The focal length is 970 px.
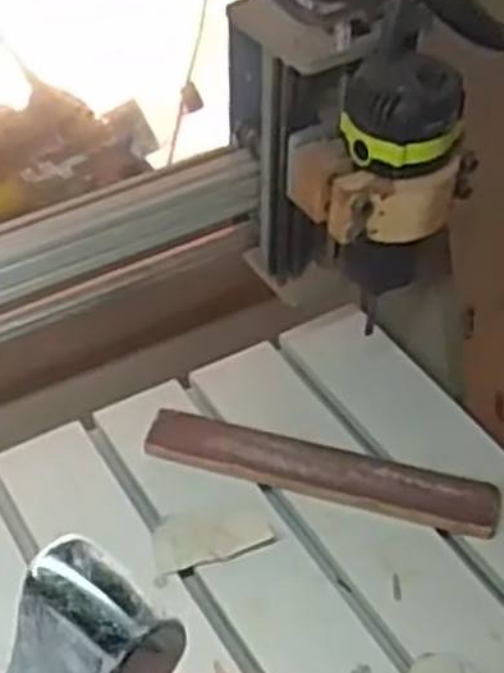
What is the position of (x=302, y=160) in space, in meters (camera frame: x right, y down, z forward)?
(0.037, -0.129, 0.746)

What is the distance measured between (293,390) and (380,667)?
294mm

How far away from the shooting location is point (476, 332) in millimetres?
1545

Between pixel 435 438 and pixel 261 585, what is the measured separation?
0.713ft

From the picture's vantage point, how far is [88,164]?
1.150 meters

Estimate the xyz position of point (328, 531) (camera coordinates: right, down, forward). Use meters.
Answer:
(0.064, 0.163, 0.802)

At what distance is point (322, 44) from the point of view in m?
0.705

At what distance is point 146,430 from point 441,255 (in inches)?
11.88

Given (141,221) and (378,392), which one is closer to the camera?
(141,221)

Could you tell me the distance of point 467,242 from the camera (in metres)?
1.446

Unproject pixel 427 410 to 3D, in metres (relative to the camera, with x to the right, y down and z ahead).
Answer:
(0.158, 0.067, 0.880)

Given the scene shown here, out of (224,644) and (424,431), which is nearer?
(224,644)

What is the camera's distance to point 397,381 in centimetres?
90.0

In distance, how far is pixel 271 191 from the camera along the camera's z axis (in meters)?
0.801

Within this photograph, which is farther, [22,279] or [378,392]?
[378,392]

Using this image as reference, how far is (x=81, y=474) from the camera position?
845mm

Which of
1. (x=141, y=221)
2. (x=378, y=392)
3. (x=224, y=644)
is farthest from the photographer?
(x=378, y=392)

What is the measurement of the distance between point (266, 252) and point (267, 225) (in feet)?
0.085

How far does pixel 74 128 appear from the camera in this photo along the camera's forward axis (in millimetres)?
1096

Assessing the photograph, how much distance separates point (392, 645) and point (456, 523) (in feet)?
0.397

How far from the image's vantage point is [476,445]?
2.794 feet

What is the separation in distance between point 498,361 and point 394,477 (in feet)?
2.831

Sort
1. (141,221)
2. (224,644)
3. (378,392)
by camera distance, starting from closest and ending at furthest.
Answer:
1. (224,644)
2. (141,221)
3. (378,392)
